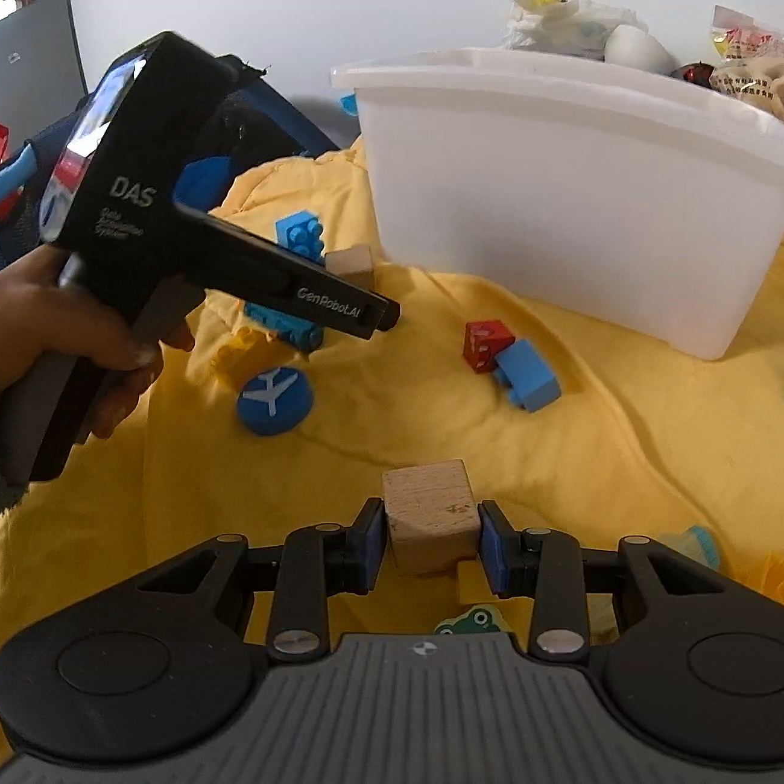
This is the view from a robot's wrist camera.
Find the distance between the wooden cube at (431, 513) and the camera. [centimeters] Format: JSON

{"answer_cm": 12.9}

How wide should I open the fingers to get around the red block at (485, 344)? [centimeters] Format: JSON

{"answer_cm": 2.7}

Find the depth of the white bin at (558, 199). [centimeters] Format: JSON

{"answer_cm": 20.2}

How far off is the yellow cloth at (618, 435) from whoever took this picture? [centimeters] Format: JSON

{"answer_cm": 19.2}

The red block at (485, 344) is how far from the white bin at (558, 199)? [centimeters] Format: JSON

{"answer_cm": 8.3}

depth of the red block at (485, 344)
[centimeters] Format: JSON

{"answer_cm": 21.3}

